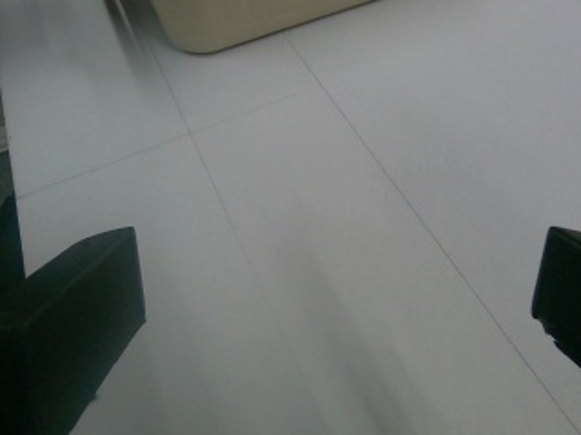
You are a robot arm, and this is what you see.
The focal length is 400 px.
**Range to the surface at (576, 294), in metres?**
approximately 0.076 m

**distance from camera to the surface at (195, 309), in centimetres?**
approximately 19.2 cm

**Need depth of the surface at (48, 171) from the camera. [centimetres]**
approximately 23.8 cm

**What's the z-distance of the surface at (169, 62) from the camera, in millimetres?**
approximately 280 mm

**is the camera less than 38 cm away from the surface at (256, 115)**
yes

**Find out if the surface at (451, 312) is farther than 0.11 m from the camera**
yes

